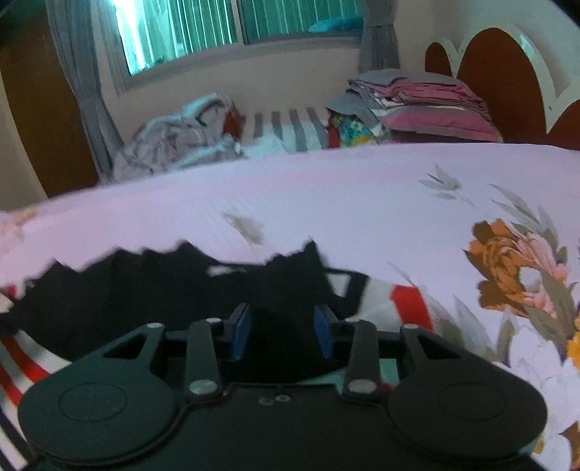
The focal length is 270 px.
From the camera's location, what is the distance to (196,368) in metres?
0.06

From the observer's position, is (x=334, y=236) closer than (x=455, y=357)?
No

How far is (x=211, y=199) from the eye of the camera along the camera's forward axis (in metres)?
0.30

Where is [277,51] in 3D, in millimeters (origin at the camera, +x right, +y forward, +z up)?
(-42, 1297, 1168)

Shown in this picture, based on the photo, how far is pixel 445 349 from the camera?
71mm

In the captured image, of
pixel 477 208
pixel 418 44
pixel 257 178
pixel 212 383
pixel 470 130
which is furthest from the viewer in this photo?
pixel 418 44

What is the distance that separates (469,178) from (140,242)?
39.6 centimetres

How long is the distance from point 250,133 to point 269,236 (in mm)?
1168

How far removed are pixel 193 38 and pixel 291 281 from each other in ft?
6.09

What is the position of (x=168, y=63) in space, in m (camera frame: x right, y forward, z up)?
(-0.732, 1.284, 1.156)

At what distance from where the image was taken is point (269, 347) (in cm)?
14.8

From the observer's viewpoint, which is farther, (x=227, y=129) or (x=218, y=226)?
(x=227, y=129)

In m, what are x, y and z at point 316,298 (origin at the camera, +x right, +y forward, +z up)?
(0.021, 0.173, -0.033)

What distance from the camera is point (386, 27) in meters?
1.10

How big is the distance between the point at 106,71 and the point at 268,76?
1125mm

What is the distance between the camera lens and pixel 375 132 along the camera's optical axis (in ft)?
2.47

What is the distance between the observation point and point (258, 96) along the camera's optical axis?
145.6 cm

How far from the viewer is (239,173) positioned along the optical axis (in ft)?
1.11

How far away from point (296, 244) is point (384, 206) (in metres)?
0.10

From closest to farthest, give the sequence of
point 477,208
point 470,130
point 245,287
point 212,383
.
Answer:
point 212,383
point 245,287
point 477,208
point 470,130

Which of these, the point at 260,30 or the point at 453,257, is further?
the point at 260,30

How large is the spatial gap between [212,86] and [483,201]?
1639mm

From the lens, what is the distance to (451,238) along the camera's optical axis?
213 mm
